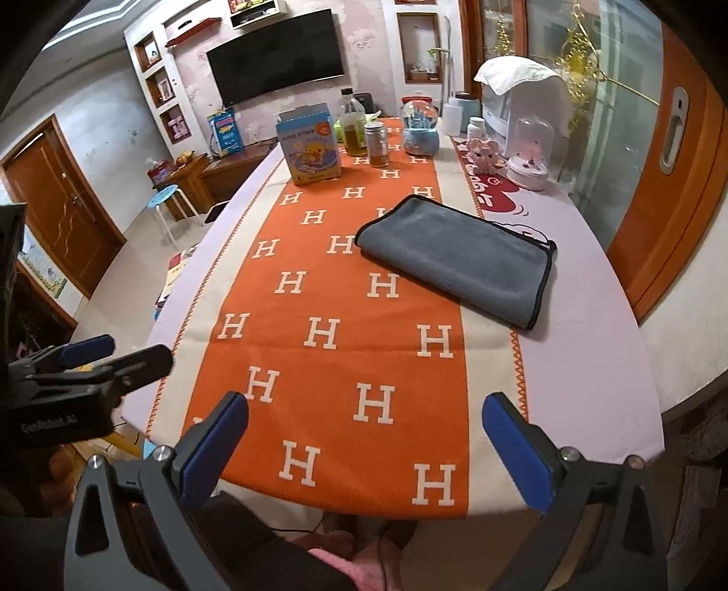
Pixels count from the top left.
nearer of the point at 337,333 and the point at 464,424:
the point at 464,424
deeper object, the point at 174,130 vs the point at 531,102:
the point at 174,130
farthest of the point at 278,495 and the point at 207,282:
the point at 207,282
